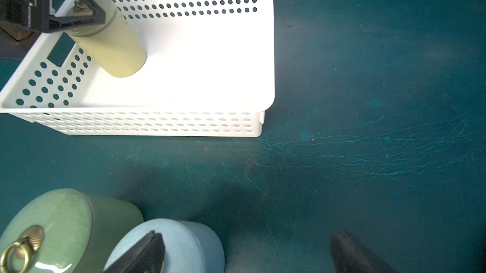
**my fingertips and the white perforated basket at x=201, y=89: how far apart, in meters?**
The white perforated basket at x=201, y=89 is 0.267 meters away.

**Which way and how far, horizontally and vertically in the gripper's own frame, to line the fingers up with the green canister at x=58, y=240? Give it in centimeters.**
Go 15.2 centimeters to the left and 4.5 centimeters down.

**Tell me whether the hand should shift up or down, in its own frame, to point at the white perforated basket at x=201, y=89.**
You'd move up.

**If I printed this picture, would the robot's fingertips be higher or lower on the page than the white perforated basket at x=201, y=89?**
In the picture, the robot's fingertips appear lower than the white perforated basket at x=201, y=89.

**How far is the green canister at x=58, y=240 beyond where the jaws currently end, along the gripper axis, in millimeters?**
I'd say 36 millimeters.

